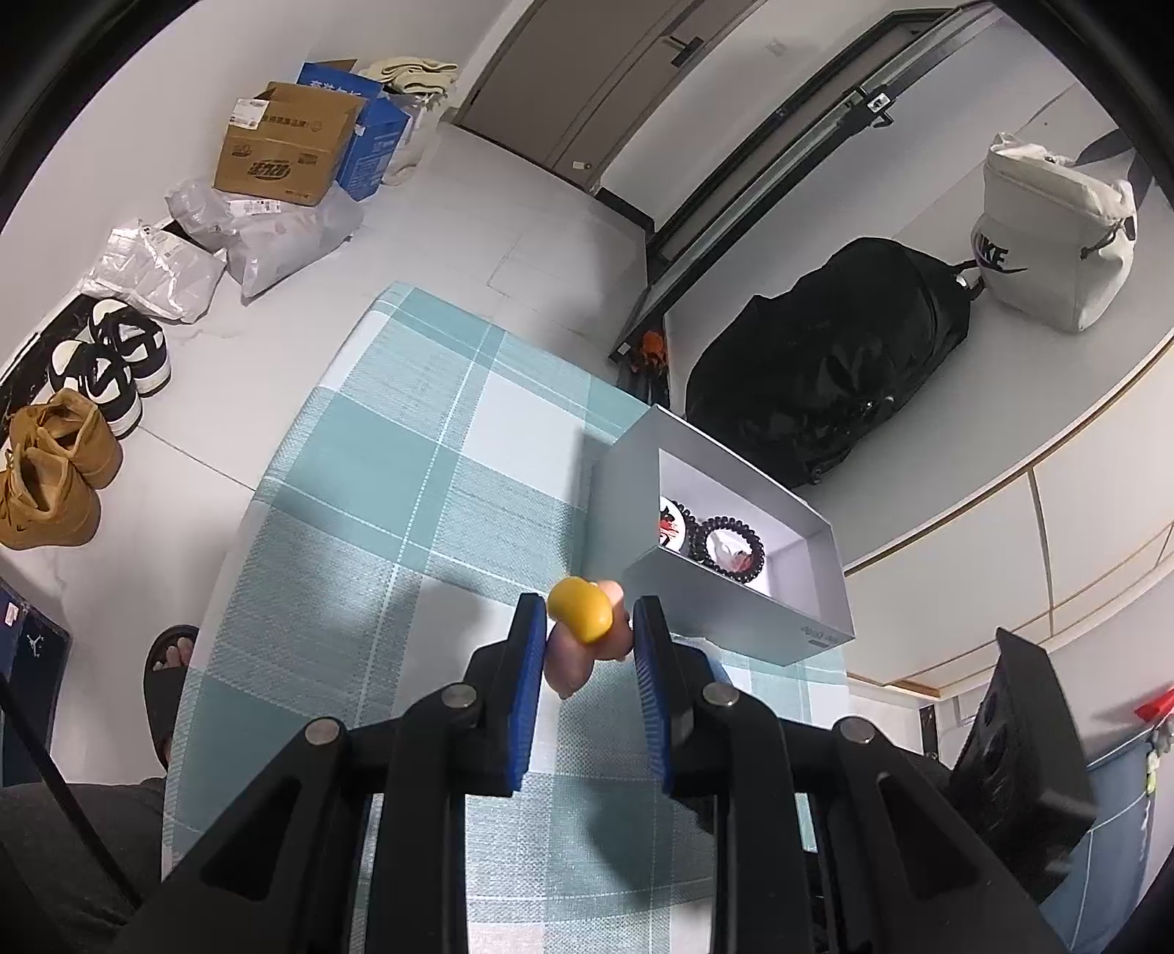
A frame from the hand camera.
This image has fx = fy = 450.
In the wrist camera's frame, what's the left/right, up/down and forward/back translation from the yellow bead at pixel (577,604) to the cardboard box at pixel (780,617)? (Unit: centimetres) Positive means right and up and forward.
11.2, -3.9, 11.7
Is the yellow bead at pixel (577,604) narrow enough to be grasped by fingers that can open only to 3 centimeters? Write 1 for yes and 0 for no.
1
